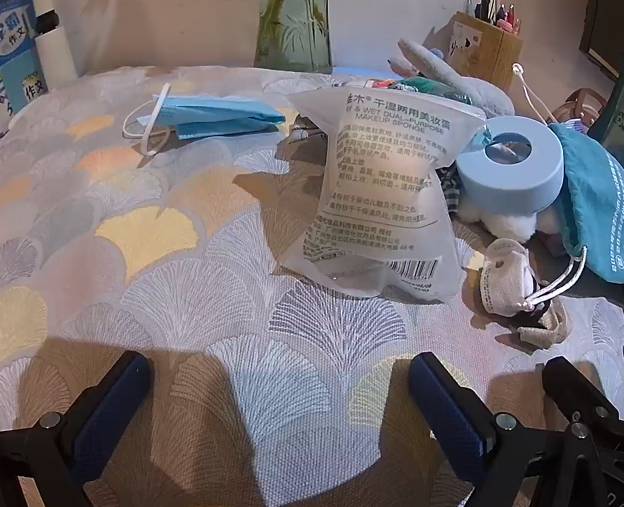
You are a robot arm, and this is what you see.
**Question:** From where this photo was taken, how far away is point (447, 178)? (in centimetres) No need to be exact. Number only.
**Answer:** 16

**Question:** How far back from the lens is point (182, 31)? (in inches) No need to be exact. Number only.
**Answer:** 12

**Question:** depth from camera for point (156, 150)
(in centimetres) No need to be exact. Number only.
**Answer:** 19

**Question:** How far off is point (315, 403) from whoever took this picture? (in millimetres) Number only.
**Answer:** 100

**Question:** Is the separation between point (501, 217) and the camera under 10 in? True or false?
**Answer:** True

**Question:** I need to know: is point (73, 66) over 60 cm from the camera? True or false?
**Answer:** False

